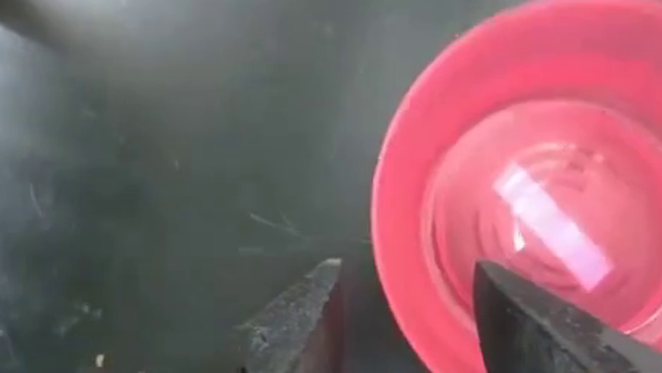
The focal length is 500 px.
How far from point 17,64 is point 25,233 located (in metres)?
0.071

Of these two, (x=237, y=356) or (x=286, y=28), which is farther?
(x=286, y=28)

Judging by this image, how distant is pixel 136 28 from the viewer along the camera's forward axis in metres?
0.211

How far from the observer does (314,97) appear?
19.5 cm

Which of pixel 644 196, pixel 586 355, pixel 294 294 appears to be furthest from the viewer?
pixel 644 196

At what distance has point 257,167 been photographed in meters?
0.196

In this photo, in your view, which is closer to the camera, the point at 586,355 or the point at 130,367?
the point at 586,355

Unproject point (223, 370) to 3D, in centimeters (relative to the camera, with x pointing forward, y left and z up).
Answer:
(6.1, 1.3, -2.3)

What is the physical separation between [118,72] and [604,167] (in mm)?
191

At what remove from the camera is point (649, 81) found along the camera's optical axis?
0.482 feet

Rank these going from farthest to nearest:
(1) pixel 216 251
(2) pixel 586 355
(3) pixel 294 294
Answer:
(1) pixel 216 251 → (3) pixel 294 294 → (2) pixel 586 355

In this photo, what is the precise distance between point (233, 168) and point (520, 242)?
0.365 feet

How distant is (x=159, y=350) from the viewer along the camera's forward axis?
194 millimetres

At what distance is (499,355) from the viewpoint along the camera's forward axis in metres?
0.087

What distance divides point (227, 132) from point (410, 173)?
81mm

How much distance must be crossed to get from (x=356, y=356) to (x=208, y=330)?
0.190ft

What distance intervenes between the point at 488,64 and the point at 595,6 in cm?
3.2

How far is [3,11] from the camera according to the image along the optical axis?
222 mm

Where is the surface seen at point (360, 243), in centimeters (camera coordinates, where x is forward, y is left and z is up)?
(18.5, -1.1, -2.2)

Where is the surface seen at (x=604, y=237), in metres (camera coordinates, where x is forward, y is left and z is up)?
(0.161, -0.093, -0.017)

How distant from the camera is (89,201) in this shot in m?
0.207

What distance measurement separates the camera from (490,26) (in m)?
0.136

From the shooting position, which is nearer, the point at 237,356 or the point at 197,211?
the point at 237,356
